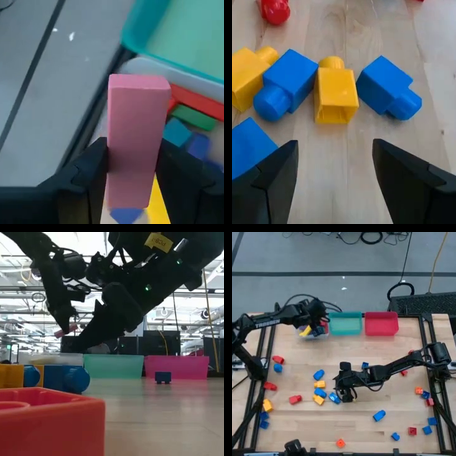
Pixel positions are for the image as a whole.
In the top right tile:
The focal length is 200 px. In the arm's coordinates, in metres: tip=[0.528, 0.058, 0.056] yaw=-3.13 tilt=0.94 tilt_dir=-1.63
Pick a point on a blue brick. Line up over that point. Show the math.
Blue brick: pixel (237, 155)
Going straight down, the gripper lands at: (322, 176)
Offset right in the image ≈ -0.058 m
Offset up in the image ≈ 0.002 m
Image right, in the arm's axes = (cos(yaw), sin(yaw)) = (cos(-3.13), sin(-3.13)) = (-1.000, -0.012)
Image up, in the arm's axes = (-sin(yaw), cos(yaw)) = (0.012, -1.000)
Move = offset right × image right + offset up × image up = -0.058 × (-1.000, -0.012) + 0.002 × (0.012, -1.000) = (0.058, -0.001) m
New position = tip + move = (0.528, 0.058) + (0.058, -0.001) = (0.586, 0.057) m
Length of the move = √(0.058² + (-0.001)²) = 0.058 m
Lined up before moving (within 0.02 m)? 0.058 ≥ 0.02, so no
